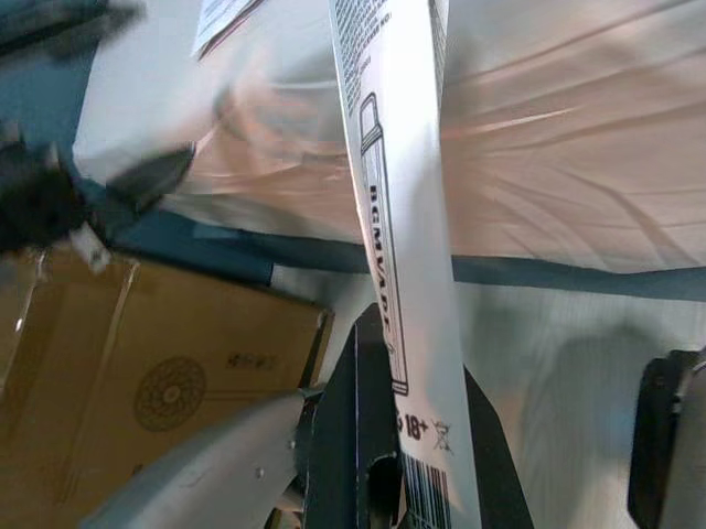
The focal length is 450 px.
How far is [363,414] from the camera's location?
0.07 metres

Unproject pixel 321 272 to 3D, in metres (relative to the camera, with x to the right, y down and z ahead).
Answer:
(-0.059, 0.025, 0.797)

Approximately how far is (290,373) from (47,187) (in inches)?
21.29

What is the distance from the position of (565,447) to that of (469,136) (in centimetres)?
41.7

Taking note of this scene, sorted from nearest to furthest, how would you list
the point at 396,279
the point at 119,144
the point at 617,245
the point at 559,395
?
the point at 396,279
the point at 617,245
the point at 119,144
the point at 559,395

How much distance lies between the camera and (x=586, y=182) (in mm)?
229

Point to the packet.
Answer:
(398, 254)

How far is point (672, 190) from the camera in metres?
0.22

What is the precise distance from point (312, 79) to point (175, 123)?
14.3cm

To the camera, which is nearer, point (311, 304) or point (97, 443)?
point (97, 443)

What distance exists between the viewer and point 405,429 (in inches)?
2.56

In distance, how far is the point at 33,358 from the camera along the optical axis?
366 millimetres

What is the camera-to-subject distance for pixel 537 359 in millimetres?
536

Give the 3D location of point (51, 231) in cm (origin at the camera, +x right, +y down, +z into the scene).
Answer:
(-13.5, -1.2, 19.7)

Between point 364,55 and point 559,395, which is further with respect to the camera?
point 559,395

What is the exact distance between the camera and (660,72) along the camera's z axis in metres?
0.16

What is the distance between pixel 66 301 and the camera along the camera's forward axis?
1.255ft

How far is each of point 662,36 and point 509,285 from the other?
1.518ft
